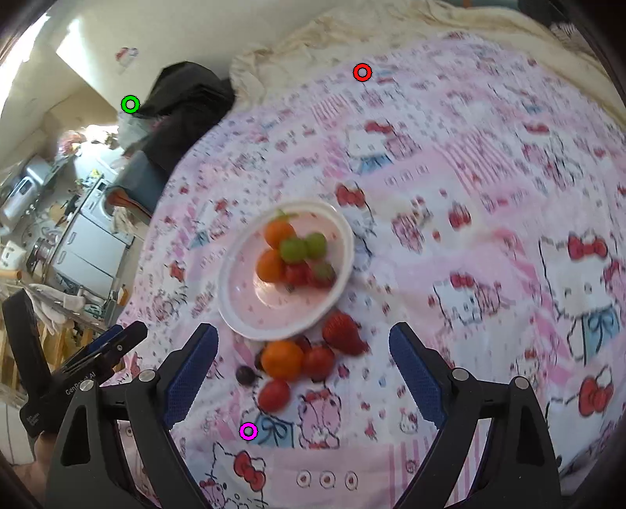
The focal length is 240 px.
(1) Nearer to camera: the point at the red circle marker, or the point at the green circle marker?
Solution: The point at the red circle marker
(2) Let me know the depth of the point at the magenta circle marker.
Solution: 19.9 centimeters
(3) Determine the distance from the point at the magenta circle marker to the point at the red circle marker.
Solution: 78.7 centimeters
